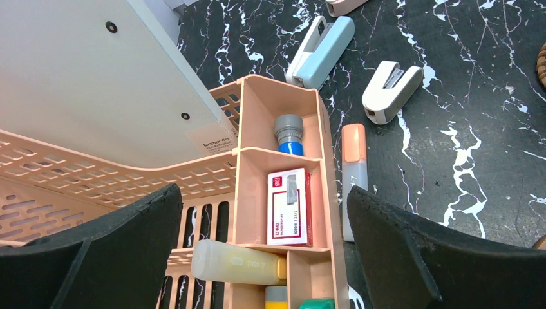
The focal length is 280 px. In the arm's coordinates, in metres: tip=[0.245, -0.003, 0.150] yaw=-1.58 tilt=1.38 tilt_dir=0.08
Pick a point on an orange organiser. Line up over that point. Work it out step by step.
Orange organiser: at (240, 149)
Spot straight below the gripper: (321, 232)
Error right in the image ≈ -0.049 m
Error up in the image ≈ 0.064 m
Image right, in the arm's axes = (cos(yaw), sin(yaw)) = (cos(-1.58), sin(-1.58)) = (-0.009, -1.000)
Image up, in the arm's axes = (-sin(yaw), cos(yaw)) = (1.000, -0.009)
Move = error right × image right + error up × image up = -0.049 × (-0.009, -1.000) + 0.064 × (1.000, -0.009) = (0.064, 0.048) m
New position = tip + move = (0.245, -0.003) + (0.064, 0.048) = (0.309, 0.045) m
Length of the move = √(0.064² + 0.048²) = 0.080 m
Lined up already (within 0.02 m)? 0.080 ≥ 0.02, so no
